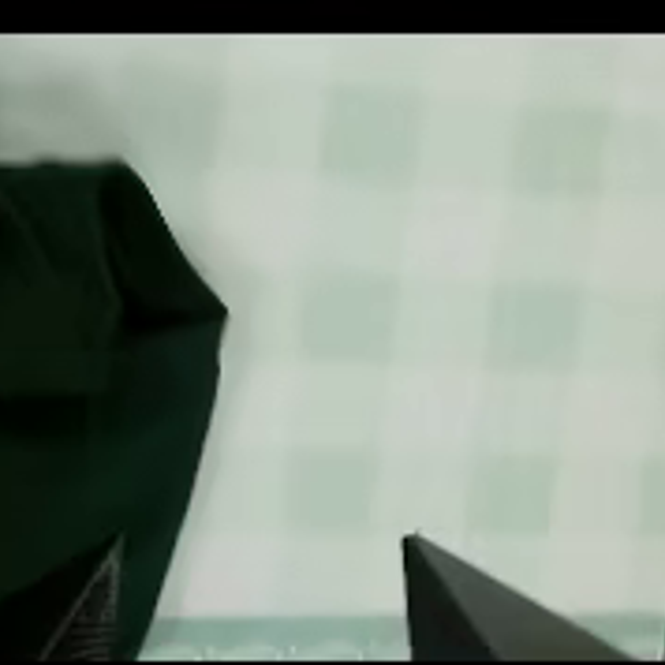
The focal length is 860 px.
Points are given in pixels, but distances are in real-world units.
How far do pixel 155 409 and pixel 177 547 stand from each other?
0.069 m

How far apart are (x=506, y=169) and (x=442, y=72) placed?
4.9 centimetres

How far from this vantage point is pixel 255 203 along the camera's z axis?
35.7cm

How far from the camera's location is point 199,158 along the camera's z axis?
1.134 feet

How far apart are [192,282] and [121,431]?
66mm

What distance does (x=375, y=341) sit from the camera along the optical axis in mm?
369

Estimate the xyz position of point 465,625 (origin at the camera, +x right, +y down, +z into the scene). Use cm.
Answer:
(2.4, 5.2, 15.2)

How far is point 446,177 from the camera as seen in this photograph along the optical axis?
37.2 cm

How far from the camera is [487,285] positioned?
0.380 meters

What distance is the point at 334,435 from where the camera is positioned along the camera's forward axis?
369mm

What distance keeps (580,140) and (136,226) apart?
194mm

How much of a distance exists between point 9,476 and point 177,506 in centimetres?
6.9

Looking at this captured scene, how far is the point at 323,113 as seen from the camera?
0.357 meters

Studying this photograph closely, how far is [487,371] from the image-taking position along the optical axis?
383 millimetres

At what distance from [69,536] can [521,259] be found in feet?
0.734

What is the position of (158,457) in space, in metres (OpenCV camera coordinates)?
(-0.070, 0.050, 0.339)

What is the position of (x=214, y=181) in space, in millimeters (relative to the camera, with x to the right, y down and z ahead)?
(-48, -61, 348)

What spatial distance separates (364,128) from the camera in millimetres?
363
